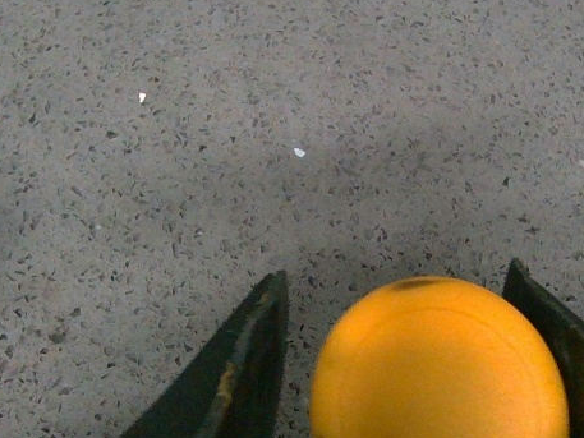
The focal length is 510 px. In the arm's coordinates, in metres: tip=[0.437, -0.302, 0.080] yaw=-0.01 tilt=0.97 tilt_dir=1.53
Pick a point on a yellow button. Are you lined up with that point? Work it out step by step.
Yellow button: pixel (441, 379)
Spot straight below the gripper: (384, 283)
Offset right in the picture ≈ 0.004 m
Offset up in the picture ≈ -0.020 m
Picture right, in the arm's axes = (cos(yaw), sin(yaw)) = (cos(-0.01), sin(-0.01)) = (1.000, -0.010)
Picture up, in the arm's axes = (-sin(yaw), cos(yaw)) = (0.010, 1.000)
Move = offset right * picture right + offset up * picture up = 0.004 * (1.000, -0.010) + (-0.020) * (0.010, 1.000) = (0.004, -0.020) m
New position = tip + move = (0.437, -0.302) + (0.004, -0.020) = (0.441, -0.322) m
Length of the move = sqrt(0.004^2 + (-0.020)^2) = 0.02040 m
Lined up (within 0.02 m)? 0.02040 >= 0.02, so no
